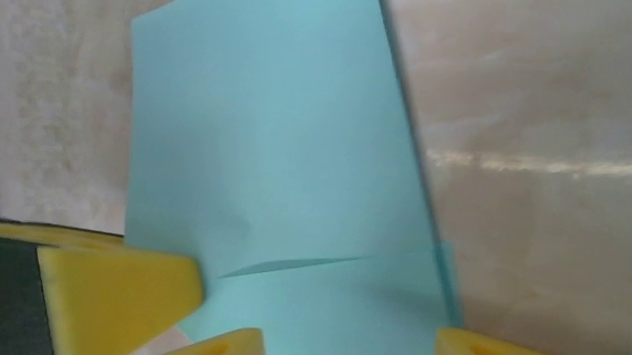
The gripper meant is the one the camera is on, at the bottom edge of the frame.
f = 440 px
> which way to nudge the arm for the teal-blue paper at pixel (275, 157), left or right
Left
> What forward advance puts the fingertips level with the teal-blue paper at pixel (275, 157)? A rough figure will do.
55 millimeters
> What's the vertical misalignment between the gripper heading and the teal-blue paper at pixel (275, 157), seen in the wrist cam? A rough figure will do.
Up 22 millimeters
